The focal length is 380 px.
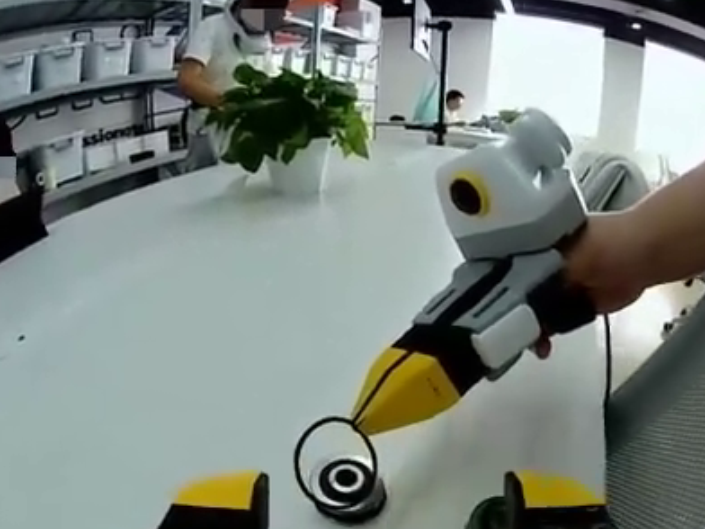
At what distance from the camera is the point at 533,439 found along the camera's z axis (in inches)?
8.93

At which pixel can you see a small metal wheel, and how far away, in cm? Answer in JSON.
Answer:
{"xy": [351, 486], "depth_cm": 18.2}

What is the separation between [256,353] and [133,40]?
2386 mm

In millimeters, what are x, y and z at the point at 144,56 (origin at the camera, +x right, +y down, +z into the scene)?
(-1283, -1268, 1798)

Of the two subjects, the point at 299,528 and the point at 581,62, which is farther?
the point at 581,62

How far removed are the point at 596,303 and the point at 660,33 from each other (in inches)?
227.52

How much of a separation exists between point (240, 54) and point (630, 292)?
161.2cm

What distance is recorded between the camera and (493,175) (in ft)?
0.619

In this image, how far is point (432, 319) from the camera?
20.7cm

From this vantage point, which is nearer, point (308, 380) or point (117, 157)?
point (308, 380)

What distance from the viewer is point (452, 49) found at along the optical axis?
478.7 centimetres

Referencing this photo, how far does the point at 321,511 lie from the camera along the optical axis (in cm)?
18.5

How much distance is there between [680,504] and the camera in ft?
0.423

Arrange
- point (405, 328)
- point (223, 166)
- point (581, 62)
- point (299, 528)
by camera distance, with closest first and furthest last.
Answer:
point (299, 528)
point (405, 328)
point (223, 166)
point (581, 62)

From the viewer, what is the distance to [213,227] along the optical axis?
0.660m

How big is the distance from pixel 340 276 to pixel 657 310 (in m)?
2.321

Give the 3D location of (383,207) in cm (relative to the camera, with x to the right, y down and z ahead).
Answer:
(6.0, -11.2, 74.6)

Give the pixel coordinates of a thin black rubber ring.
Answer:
[337, 454]

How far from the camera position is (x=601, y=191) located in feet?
2.326
